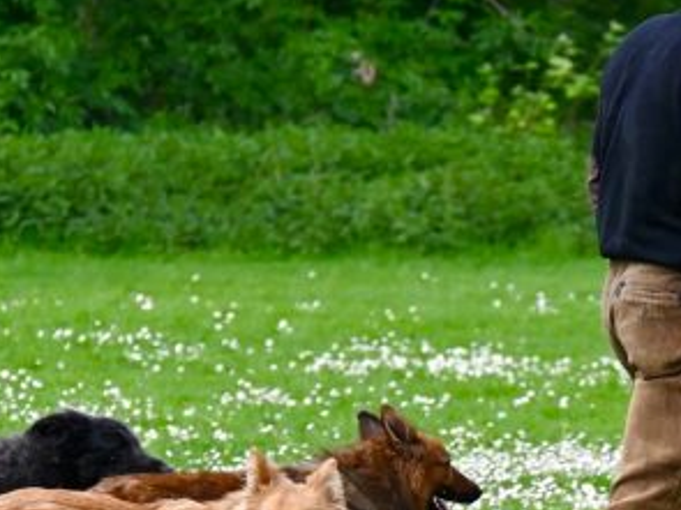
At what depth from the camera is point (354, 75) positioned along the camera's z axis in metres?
62.5

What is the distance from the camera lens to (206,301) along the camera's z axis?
134 feet

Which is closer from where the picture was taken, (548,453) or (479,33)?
(548,453)

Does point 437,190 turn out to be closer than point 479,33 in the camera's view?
Yes

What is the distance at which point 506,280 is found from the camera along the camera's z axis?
146 feet

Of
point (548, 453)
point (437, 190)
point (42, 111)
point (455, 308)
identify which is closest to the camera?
point (548, 453)

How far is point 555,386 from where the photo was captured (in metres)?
34.1

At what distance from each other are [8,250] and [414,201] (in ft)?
13.0

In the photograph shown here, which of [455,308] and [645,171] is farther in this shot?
[455,308]

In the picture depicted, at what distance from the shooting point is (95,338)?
123ft

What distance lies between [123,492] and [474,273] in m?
27.5

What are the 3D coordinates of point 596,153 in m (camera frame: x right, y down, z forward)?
(0.84, -0.33, 17.06)

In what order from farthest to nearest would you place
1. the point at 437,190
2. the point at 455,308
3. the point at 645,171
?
1. the point at 437,190
2. the point at 455,308
3. the point at 645,171

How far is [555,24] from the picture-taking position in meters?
66.3

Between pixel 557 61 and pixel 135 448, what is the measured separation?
131 ft

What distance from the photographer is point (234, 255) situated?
46.9 meters

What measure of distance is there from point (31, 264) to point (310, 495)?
1133 inches

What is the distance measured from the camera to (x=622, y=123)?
1651cm

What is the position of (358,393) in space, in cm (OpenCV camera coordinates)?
(12, 89, 3340)

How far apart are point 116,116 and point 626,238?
147 ft

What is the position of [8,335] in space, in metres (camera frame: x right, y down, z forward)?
(-2.41, 0.59, 37.77)

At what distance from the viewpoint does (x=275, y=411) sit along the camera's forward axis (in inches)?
1254

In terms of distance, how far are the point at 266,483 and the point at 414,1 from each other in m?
50.9
